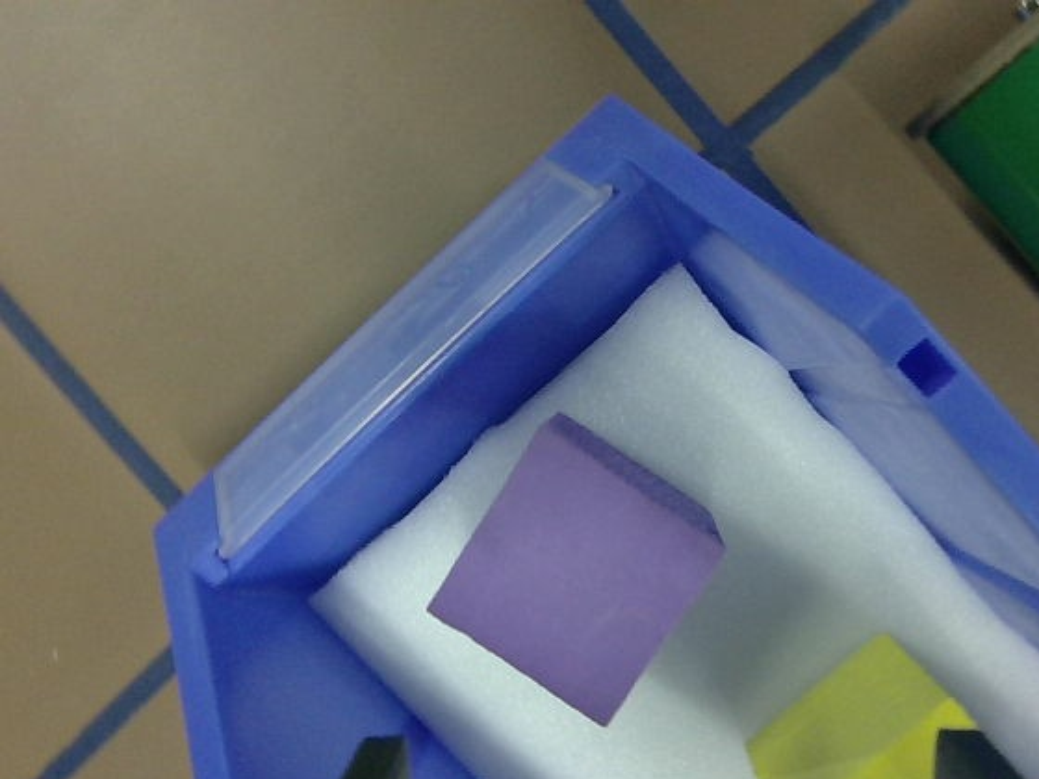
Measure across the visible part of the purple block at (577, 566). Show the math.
Physical size ≈ 5.9 cm
Edge pixels: (490, 509), (672, 628)
Size in the image = √((672 − 490)² + (628 − 509)²) = 217 px
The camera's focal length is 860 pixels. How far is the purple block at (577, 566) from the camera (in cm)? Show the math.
Depth = focal length × physical size ÷ size in the image = 860 × 5.9 ÷ 217 = 23.4 cm
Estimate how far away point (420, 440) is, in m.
0.27
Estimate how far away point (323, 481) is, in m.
0.26
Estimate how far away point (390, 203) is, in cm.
31.5
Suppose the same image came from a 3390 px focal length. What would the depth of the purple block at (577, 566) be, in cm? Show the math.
Depth = focal length × physical size ÷ size in the image = 3390 × 5.9 ÷ 217 = 92.2 cm
